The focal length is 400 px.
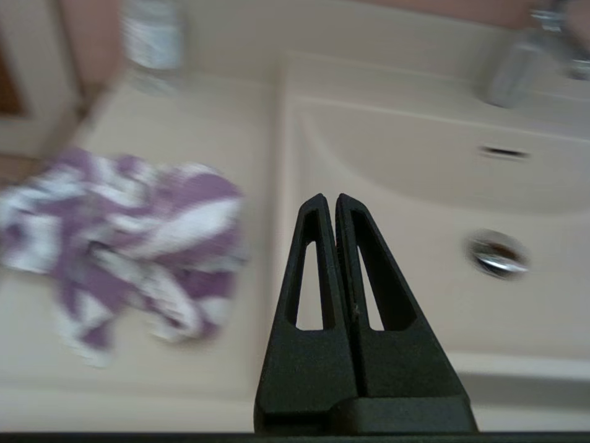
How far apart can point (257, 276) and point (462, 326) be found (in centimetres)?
22.1

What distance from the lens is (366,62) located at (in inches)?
22.60

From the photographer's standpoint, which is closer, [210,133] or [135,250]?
[135,250]

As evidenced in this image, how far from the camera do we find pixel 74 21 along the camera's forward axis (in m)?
0.53

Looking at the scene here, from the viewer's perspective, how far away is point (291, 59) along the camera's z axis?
1.827ft

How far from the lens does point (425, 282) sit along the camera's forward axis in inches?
17.52

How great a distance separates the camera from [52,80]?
0.59m

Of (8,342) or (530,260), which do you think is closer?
(8,342)

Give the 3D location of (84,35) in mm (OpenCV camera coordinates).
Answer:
(-285, -252, 544)

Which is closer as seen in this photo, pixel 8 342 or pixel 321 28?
pixel 8 342

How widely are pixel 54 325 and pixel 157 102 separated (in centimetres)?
32.4

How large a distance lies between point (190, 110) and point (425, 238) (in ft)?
1.12

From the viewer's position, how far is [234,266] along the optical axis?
35.8 centimetres

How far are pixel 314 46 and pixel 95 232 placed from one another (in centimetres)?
39.2

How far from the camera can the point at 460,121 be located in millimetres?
508

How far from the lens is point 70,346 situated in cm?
29.3

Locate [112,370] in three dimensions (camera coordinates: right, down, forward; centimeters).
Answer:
(-13.0, 10.7, 28.5)

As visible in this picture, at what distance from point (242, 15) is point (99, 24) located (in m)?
0.19

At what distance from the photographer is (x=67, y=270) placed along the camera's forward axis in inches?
12.66

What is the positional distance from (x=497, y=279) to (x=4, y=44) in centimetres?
71.6

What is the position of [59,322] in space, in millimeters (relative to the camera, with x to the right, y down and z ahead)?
(-179, 77, 304)
